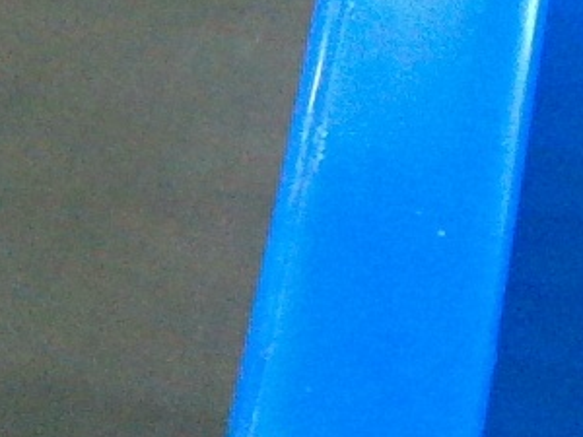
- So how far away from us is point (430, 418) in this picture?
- Estimated at 6.2 cm.
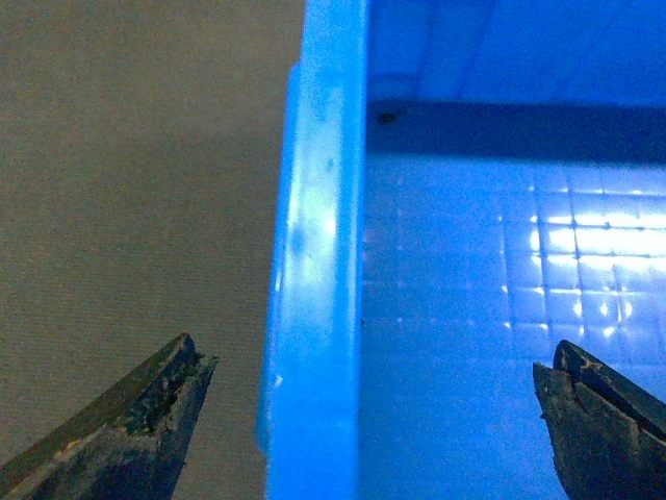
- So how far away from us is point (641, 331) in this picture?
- Estimated at 24.2 cm.
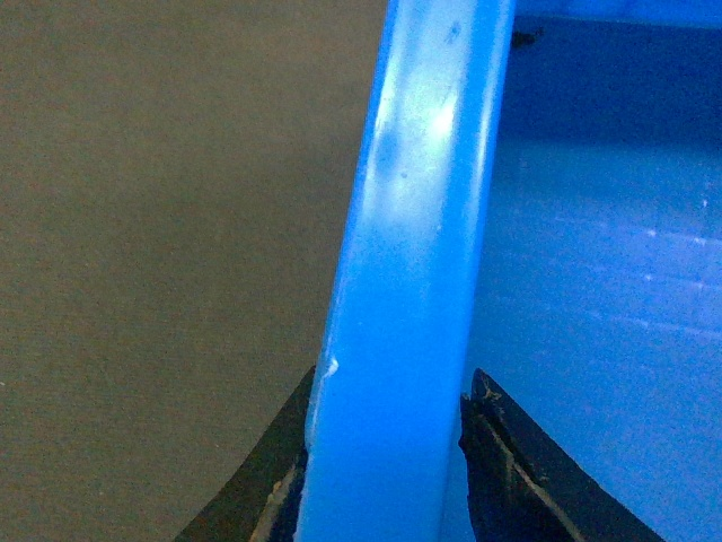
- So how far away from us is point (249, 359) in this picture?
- Estimated at 27.1 cm.
